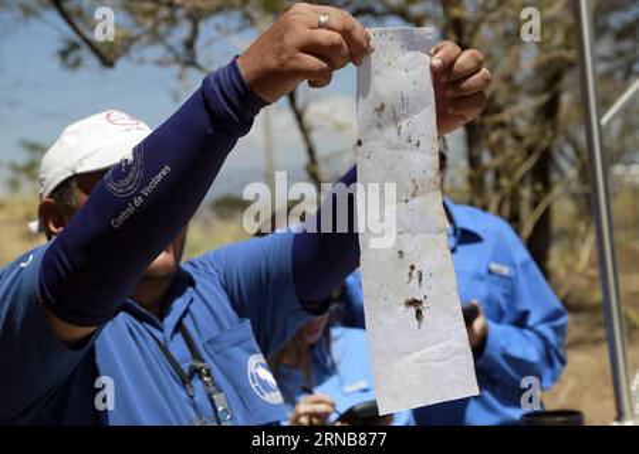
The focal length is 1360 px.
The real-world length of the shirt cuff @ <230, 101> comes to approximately 0.3 ft.
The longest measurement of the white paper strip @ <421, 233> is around 1.7 ft.
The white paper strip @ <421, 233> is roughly 0.4 ft across.
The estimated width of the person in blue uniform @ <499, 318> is 1.7 ft.
